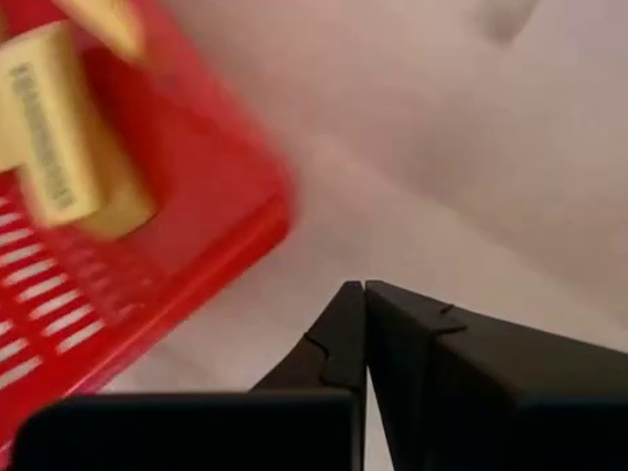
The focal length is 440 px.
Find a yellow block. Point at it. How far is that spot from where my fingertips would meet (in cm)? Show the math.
Where the fingertips would meet: at (368, 301), depth ≈ 10.9 cm
Yellow block: at (50, 110), depth ≈ 12.7 cm
Ahead = object depth − fingertip depth = 12.7 − 10.9 = 1.8 cm
Right of the fingertips ≈ -9.1 cm
Down from the fingertips ≈ -5.3 cm
Total distance = √(ahead² + right² + down²) = √(1.8² + (-9.1)² + (-5.3)²) = 10.7 cm
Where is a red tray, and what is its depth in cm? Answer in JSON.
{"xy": [35, 307], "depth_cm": 14.8}
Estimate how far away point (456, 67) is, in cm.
12.2
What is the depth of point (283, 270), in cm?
14.2
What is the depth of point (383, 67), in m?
0.13
